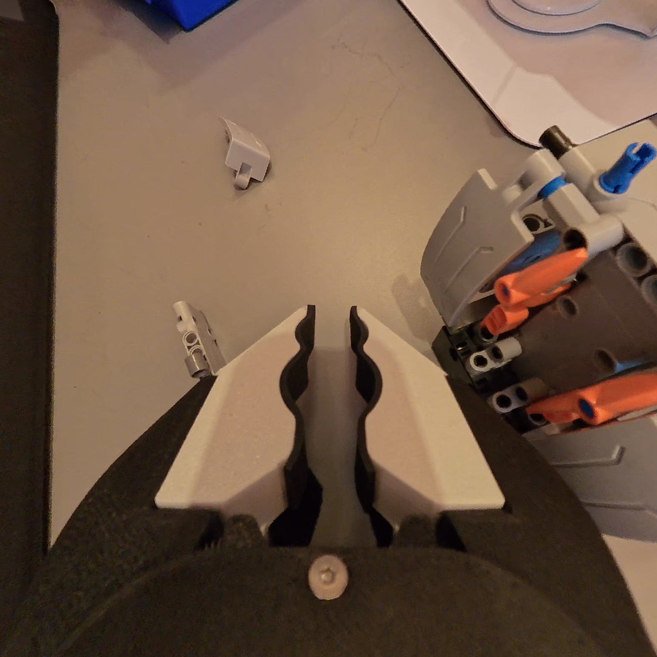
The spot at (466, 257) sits 0.098 meters from the camera.
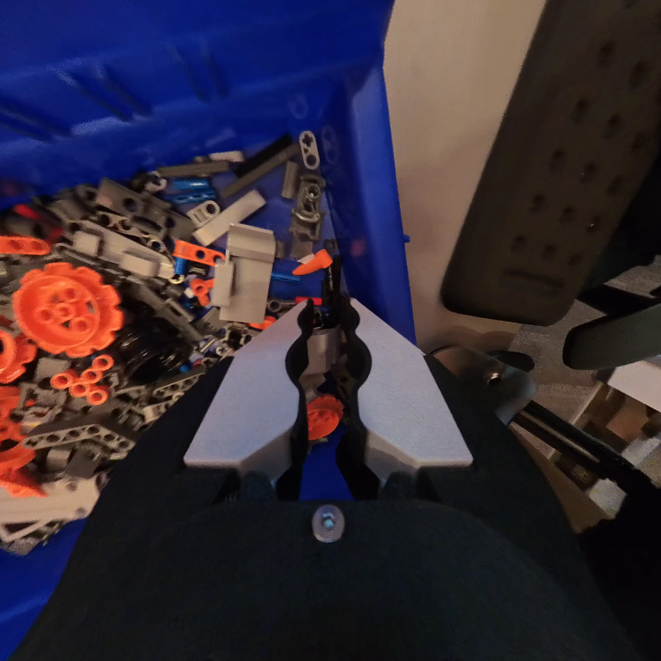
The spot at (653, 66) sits 0.137 meters from the camera.
